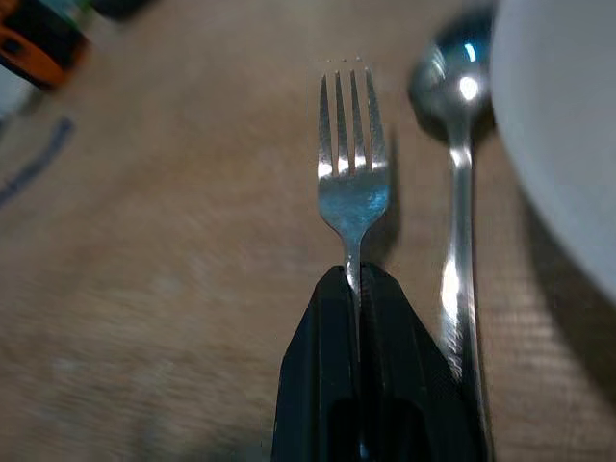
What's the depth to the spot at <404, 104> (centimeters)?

13.8 centimeters

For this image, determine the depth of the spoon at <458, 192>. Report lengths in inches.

4.4 inches

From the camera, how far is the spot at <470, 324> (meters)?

0.096 meters

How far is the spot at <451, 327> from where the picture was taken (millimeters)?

97 millimeters

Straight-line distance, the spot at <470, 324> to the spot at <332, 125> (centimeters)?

8.1 centimeters

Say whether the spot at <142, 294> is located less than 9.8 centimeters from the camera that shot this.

No

